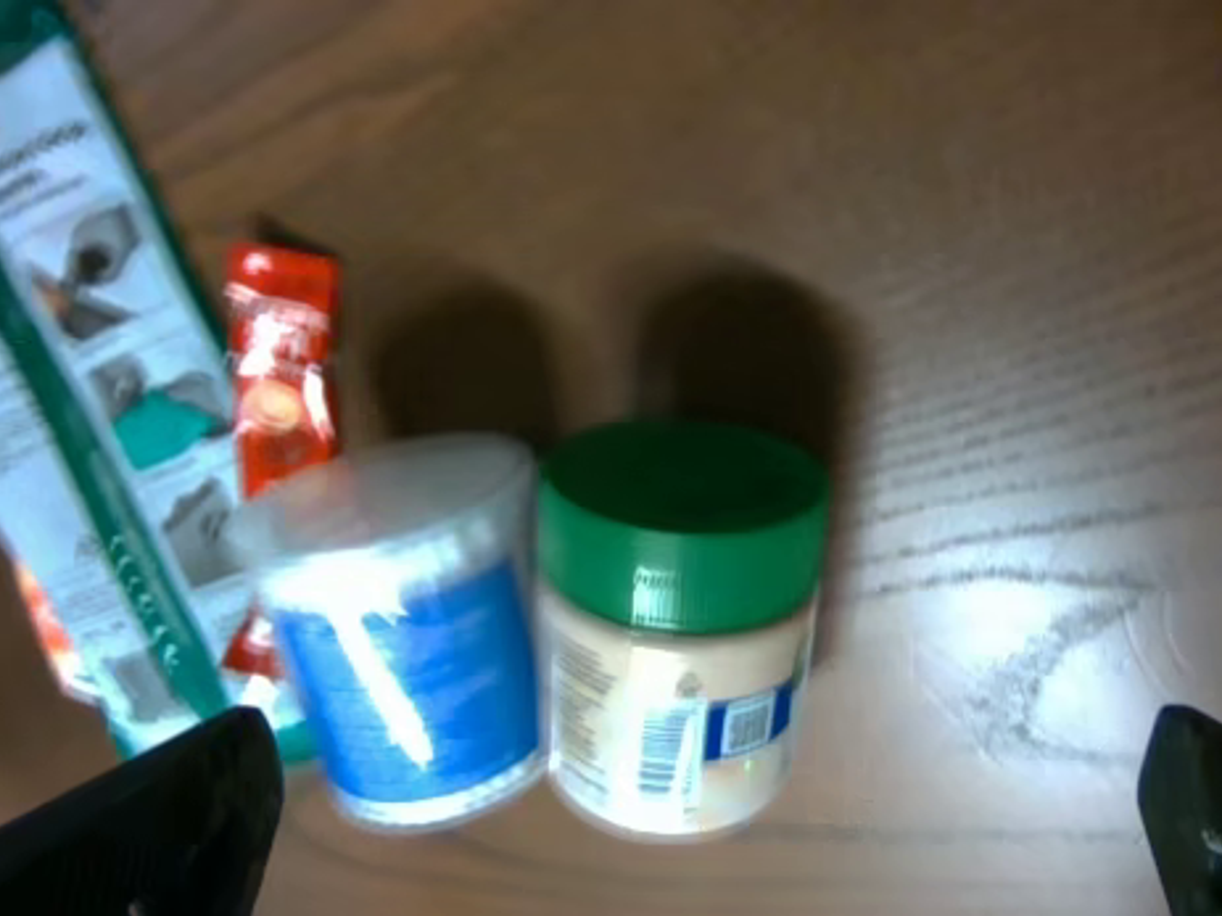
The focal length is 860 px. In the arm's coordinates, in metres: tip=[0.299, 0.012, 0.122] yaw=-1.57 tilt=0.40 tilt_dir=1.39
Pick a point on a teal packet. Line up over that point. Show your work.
Teal packet: at (35, 294)
Spot straight below the gripper: (909, 444)
Gap right in the image ≈ -0.295 m
Gap up in the image ≈ 0.020 m
Image right, in the arm's axes = (cos(yaw), sin(yaw)) = (cos(-1.57), sin(-1.57)) = (0.001, -1.000)
Image up, in the arm's axes = (-sin(yaw), cos(yaw)) = (1.000, 0.001)
Move = gap right × image right + gap up × image up = -0.295 × (0.001, -1.000) + 0.020 × (1.000, 0.001) = (0.020, 0.295) m
Target = tip + move = (0.299, 0.012) + (0.020, 0.295) = (0.319, 0.307) m
Length of the move = √(0.020² + 0.295²) = 0.296 m
Already lined up (within 0.02 m)? 0.296 ≥ 0.02, so no
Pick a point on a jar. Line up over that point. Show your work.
Jar: at (682, 510)
Spot straight below the gripper: (909, 444)
Gap right in the image ≈ -0.036 m
Gap up in the image ≈ -0.004 m
Image right, in the arm's axes = (cos(yaw), sin(yaw)) = (cos(-1.57), sin(-1.57)) = (0.001, -1.000)
Image up, in the arm's axes = (-sin(yaw), cos(yaw)) = (1.000, 0.001)
Move = gap right × image right + gap up × image up = -0.036 × (0.001, -1.000) + (-0.004) × (1.000, 0.001) = (-0.004, 0.036) m
Target = tip + move = (0.299, 0.012) + (-0.004, 0.036) = (0.295, 0.048) m
Length of the move = √((-0.004)² + 0.036²) = 0.036 m
Already lined up (within 0.02 m)? 0.036 ≥ 0.02, so no
